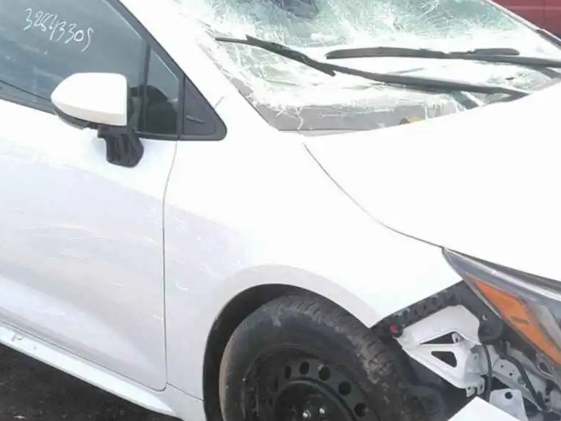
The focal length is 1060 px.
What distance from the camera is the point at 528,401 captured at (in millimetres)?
2384

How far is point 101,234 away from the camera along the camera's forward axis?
323 centimetres

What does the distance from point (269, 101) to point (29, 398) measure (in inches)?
66.2

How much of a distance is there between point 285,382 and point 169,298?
0.44m

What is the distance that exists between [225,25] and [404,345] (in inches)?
49.9

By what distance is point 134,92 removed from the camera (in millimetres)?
3225

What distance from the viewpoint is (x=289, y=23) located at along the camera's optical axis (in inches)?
136

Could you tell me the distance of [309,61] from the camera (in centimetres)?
328

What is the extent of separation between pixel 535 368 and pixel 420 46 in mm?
1531

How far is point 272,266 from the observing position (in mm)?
2761

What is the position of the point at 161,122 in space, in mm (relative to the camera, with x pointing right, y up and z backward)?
(-343, 254, -3139)

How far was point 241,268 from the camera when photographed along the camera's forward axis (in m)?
2.85

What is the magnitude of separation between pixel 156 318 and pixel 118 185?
0.41 metres

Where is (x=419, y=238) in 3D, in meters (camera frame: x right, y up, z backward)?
(0.33, -0.07, -2.53)

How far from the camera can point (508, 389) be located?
2411 mm

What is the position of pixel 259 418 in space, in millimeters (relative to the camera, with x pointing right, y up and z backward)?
(-59, -590, -2987)

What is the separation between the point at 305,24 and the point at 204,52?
482mm

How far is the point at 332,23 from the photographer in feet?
11.7
